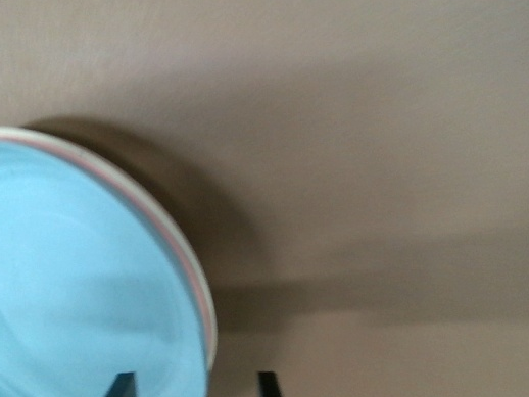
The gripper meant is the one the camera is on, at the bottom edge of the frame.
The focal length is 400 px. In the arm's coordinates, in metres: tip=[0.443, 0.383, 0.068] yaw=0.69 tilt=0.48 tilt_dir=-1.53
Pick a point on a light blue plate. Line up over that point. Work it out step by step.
Light blue plate: at (42, 289)
Spot straight below the gripper: (213, 353)
Offset right in the picture ~ -0.104 m
Offset up in the picture ~ 0.006 m
Picture right, in the arm's axes = (cos(yaw), sin(yaw)) = (cos(0.69), sin(0.69)) = (0.771, 0.637)
Picture up, in the arm's axes = (-sin(yaw), cos(yaw)) = (-0.637, 0.771)
Move = offset right * picture right + offset up * picture up = -0.104 * (0.771, 0.637) + 0.006 * (-0.637, 0.771) = (-0.084, -0.062) m
New position = tip + move = (0.443, 0.383) + (-0.084, -0.062) = (0.359, 0.321) m
Length of the move = sqrt((-0.084)**2 + (-0.062)**2) = 0.104 m
Lined up before moving (within 0.02 m)? 0.104 >= 0.02, so no
